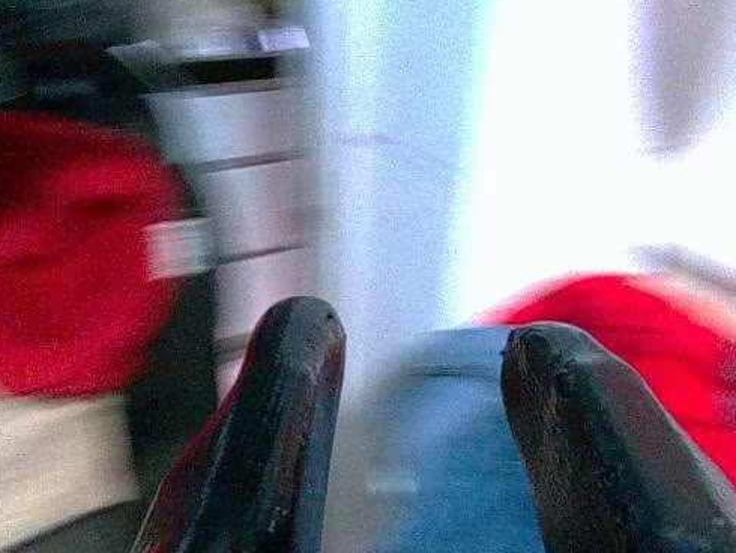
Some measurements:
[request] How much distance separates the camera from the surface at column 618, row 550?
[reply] Around 61 millimetres.
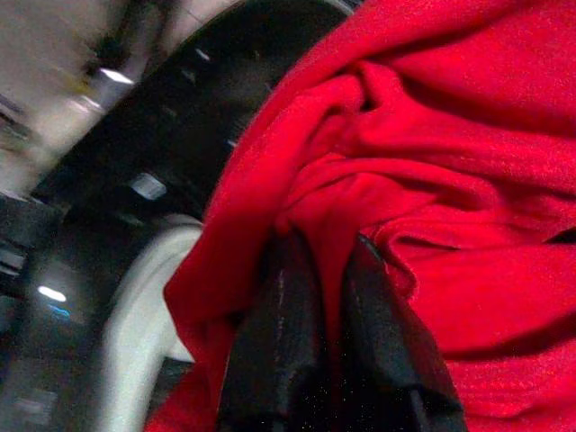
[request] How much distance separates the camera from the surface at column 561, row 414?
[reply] Around 87 millimetres.
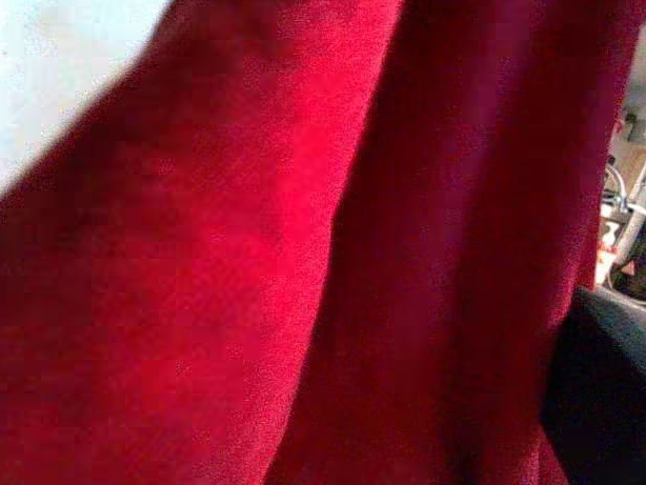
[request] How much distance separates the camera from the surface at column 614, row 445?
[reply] Around 73 millimetres.
